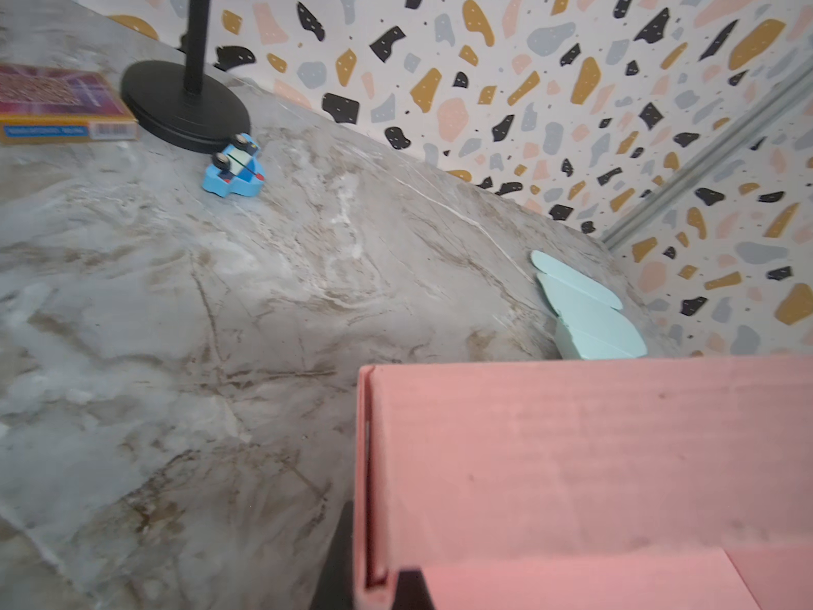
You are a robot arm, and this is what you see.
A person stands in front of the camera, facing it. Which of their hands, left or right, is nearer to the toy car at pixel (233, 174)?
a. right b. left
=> a.
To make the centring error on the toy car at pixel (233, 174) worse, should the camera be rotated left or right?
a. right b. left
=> a.
